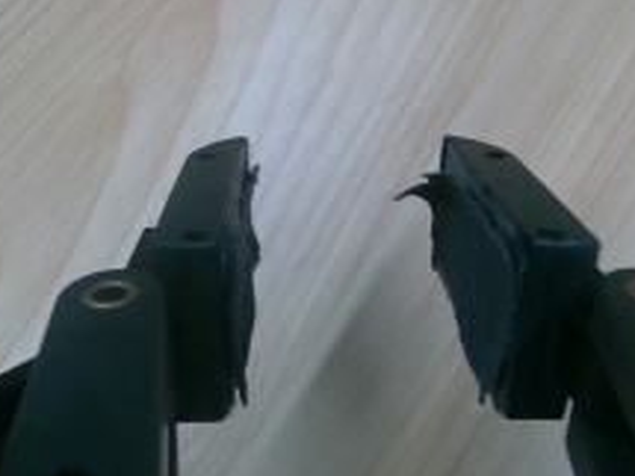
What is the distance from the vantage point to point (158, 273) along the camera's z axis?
79 millimetres

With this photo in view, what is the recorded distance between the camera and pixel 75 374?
0.06m

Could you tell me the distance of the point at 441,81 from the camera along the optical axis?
0.15 m

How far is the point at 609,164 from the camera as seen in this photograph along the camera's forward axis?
0.14m

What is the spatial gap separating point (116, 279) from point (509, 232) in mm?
49

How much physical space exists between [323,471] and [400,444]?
0.63 inches

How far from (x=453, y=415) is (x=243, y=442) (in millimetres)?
42

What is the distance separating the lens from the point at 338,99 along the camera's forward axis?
154 millimetres

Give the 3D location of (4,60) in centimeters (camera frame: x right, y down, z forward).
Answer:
(-8.6, -4.9, 16.9)

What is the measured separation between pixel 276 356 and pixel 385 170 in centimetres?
4.8

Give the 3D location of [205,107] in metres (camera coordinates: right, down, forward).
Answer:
(-0.028, -0.033, 0.157)

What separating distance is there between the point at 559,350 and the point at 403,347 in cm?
5.5

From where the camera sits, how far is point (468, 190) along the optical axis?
96mm

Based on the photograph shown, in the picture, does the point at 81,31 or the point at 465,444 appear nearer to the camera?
the point at 465,444

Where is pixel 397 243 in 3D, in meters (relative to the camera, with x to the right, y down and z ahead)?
(0.017, 0.001, 0.142)

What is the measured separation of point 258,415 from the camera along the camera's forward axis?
0.437 ft

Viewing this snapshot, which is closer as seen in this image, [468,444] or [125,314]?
[125,314]

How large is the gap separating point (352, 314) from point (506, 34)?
7.8cm

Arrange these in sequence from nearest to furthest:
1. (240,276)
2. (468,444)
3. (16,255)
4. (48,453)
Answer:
(48,453), (240,276), (468,444), (16,255)

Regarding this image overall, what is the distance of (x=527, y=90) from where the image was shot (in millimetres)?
149

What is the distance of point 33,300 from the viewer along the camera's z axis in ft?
0.48

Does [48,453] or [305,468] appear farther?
[305,468]

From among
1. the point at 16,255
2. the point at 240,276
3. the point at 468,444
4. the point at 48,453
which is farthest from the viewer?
the point at 16,255
